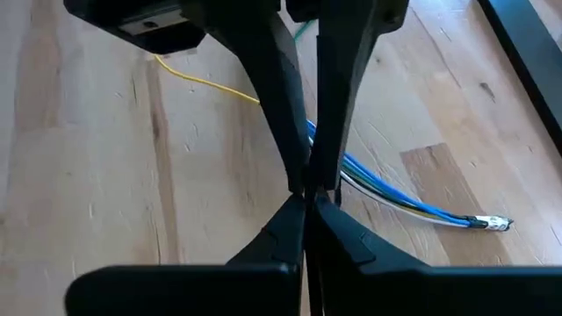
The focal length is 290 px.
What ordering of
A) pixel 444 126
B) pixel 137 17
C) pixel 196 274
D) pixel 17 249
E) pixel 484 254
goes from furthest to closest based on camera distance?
1. pixel 444 126
2. pixel 484 254
3. pixel 17 249
4. pixel 137 17
5. pixel 196 274

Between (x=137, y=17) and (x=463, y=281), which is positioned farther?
(x=137, y=17)

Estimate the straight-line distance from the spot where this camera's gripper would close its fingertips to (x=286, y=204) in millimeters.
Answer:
18

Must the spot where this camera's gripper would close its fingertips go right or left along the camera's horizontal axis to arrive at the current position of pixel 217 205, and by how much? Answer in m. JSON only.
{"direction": "left", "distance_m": 0.052}

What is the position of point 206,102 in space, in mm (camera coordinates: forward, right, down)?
(216, -57, -43)

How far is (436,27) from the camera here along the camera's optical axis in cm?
28.1

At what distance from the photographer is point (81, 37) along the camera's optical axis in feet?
0.743

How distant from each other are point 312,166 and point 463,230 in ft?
0.519

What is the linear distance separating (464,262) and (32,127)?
304 millimetres

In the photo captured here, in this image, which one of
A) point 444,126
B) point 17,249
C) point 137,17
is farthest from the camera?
point 444,126

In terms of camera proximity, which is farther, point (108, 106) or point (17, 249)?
point (108, 106)

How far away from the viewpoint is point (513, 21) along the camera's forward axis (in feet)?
0.945

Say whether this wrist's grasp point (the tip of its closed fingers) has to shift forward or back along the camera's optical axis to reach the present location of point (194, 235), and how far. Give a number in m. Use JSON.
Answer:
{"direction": "forward", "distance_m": 0.066}

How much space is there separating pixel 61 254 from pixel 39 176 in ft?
0.179

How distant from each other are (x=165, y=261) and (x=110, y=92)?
0.132 m

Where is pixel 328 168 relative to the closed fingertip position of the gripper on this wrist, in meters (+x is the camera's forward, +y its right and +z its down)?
(-0.012, 0.005, -0.015)

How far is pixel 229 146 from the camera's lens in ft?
0.665

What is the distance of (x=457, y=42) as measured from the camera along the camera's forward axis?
0.276 m

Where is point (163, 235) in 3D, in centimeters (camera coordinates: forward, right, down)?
(17.3, -7.2, 4.7)

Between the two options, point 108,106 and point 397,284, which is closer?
point 397,284

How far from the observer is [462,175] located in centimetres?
21.5

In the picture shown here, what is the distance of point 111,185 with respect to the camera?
182 millimetres

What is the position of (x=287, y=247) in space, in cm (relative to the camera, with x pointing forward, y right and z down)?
(6.5, 0.1, 2.0)

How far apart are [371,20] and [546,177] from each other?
0.234 meters

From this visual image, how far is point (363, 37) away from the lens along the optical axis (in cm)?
8.7

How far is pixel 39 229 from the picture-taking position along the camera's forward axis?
16.6cm

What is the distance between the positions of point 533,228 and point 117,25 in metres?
0.286
